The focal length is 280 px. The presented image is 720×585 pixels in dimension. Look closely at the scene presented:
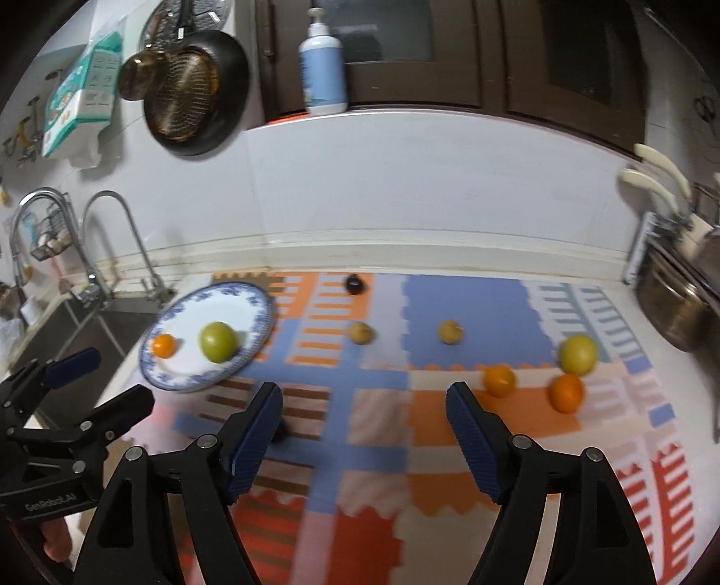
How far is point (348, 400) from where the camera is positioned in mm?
259

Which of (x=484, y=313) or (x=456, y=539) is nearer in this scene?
(x=456, y=539)

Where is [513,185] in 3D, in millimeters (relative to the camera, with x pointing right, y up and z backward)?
(223, 187, -343)

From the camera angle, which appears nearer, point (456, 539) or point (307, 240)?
point (456, 539)

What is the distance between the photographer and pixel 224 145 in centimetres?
34.2

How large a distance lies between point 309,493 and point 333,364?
0.463ft

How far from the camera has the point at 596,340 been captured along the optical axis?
28.1cm

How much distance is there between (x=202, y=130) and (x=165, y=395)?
0.371 m

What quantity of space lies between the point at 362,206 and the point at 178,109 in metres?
0.339

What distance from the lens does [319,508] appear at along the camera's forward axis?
0.176 m

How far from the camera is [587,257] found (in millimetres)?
375

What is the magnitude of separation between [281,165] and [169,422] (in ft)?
1.237

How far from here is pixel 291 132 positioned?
33.1cm

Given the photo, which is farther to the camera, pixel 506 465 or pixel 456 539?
pixel 456 539

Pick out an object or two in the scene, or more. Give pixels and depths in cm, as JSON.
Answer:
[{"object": "blue-rimmed white plate", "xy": [252, 306], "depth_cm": 37.2}, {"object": "small orange", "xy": [163, 345], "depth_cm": 29.6}, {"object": "green fruit", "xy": [218, 341], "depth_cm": 27.7}, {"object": "yellow-green fruit", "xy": [577, 354], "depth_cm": 23.0}]

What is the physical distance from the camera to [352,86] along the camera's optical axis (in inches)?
13.02

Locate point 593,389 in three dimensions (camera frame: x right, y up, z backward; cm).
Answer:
(26.3, -9.1, -22.7)

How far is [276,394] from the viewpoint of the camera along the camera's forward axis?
10.7cm
